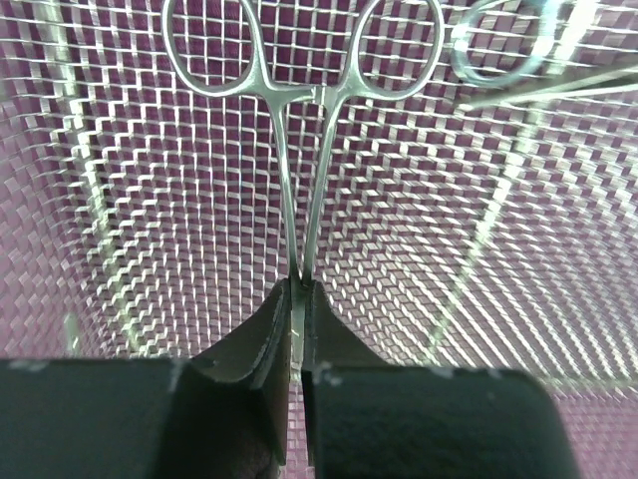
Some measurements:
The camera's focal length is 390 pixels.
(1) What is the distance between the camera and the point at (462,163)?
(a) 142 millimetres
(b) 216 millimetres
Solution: a
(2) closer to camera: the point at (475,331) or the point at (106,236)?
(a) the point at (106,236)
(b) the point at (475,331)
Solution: a
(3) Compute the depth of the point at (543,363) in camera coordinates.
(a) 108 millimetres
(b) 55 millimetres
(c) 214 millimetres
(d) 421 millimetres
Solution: c
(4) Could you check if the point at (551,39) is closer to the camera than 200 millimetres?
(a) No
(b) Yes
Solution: b
